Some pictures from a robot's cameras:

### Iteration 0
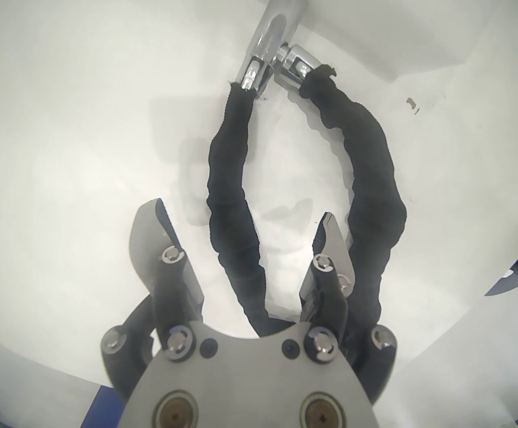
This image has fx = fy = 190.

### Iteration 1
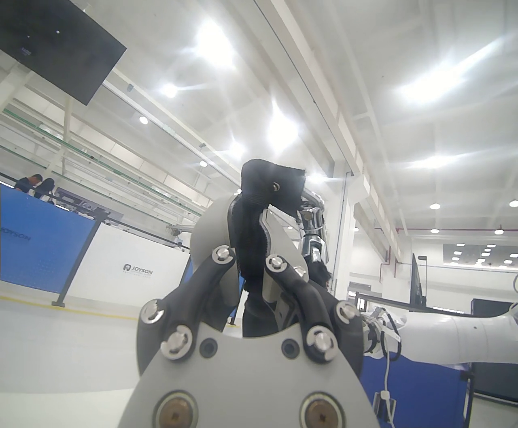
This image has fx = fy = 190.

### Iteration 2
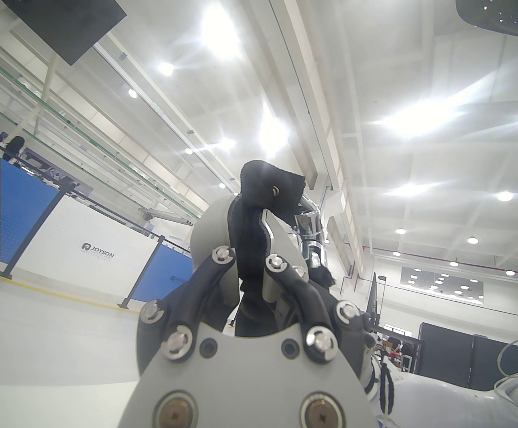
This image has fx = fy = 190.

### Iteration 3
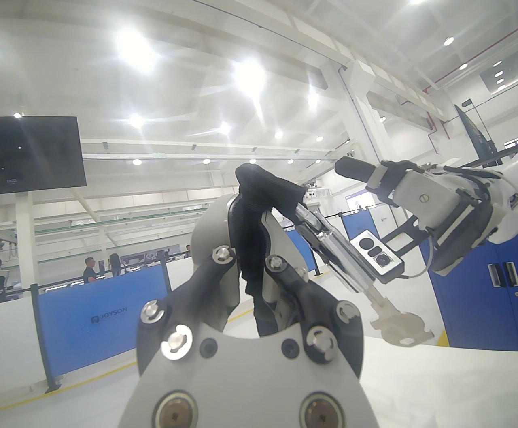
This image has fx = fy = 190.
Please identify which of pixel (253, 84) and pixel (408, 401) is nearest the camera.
Pixel (408, 401)
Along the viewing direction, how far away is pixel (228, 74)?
391.1 cm
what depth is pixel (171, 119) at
424.8 cm
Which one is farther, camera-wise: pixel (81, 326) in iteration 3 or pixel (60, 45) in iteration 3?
Pixel (60, 45) in iteration 3
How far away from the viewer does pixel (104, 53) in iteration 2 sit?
321.0 cm
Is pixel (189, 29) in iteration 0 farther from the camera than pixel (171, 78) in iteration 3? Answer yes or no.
No
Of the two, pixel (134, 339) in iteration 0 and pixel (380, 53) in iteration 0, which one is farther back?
Pixel (380, 53) in iteration 0
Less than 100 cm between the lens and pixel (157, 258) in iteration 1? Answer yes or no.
No
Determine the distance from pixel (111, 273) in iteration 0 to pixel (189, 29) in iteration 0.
20.9 cm
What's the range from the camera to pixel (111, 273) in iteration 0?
18.5 cm
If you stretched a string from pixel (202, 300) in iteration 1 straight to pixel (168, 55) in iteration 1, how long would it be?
484.9 cm
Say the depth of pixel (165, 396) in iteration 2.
5.2 cm
